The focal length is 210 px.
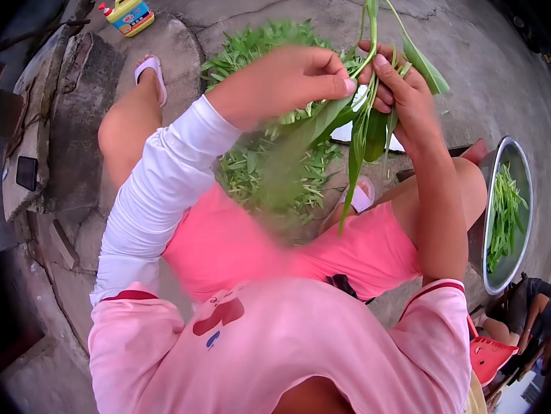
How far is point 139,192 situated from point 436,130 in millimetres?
292

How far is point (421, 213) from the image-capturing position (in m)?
0.238

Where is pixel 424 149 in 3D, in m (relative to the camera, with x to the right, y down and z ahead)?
(0.156, -0.060, 0.175)

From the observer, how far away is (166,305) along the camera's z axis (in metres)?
0.183

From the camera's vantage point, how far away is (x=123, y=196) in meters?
0.168

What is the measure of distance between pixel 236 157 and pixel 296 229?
28.0cm

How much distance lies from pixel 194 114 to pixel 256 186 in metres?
0.477

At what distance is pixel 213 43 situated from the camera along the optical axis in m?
0.545

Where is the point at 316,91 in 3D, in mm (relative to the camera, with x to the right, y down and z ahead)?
(31, -86, 139)

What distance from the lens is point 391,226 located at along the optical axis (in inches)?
12.34

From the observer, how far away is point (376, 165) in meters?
0.625

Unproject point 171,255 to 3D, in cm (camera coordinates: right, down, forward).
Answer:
(-15.7, 7.4, 28.6)

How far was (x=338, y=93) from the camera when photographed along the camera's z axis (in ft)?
0.487

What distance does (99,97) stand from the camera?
0.435m

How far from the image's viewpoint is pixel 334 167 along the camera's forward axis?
2.039ft

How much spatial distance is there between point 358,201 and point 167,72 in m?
0.717
